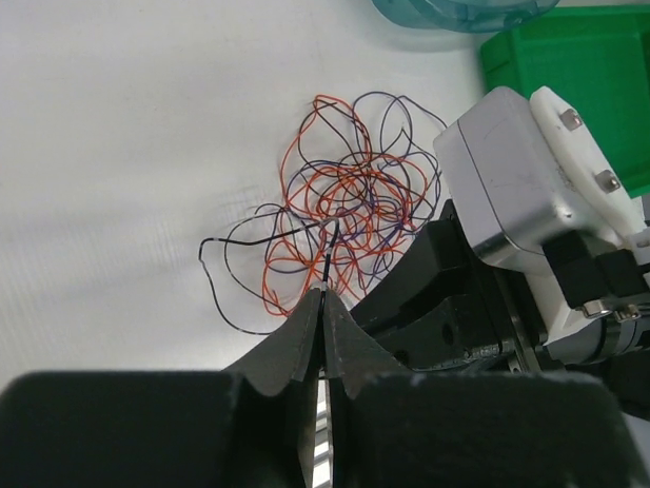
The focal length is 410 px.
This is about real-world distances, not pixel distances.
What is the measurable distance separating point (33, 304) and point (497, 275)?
0.333 meters

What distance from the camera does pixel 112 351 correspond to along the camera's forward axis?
336 mm

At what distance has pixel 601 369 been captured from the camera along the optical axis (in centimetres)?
46.0

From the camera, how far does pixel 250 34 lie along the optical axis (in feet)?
1.287

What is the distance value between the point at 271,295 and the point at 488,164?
0.292 meters

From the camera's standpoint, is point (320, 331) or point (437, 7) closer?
point (320, 331)

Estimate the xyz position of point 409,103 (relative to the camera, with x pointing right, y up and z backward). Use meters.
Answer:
(0.095, 0.158, -0.466)

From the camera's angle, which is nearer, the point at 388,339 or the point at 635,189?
the point at 388,339

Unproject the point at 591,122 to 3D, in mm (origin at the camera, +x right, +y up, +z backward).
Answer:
(386, 175, -595)

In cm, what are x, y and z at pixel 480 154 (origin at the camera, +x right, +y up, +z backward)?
(4.9, 2.8, -13.1)

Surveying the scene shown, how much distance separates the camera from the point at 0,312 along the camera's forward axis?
0.306 meters

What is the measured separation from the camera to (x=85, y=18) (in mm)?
336

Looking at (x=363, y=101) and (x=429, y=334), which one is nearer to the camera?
(x=429, y=334)

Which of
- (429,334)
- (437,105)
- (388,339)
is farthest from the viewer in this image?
(437,105)

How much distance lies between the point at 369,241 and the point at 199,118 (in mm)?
205

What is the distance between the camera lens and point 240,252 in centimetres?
38.2

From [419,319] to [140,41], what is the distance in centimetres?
33.8

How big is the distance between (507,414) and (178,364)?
0.367 meters

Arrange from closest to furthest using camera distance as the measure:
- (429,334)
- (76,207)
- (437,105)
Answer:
1. (429,334)
2. (76,207)
3. (437,105)

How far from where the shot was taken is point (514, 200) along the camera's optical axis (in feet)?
0.399

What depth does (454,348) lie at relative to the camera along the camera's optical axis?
0.149 metres

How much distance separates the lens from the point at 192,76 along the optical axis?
369mm

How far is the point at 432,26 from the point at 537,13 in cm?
11.0
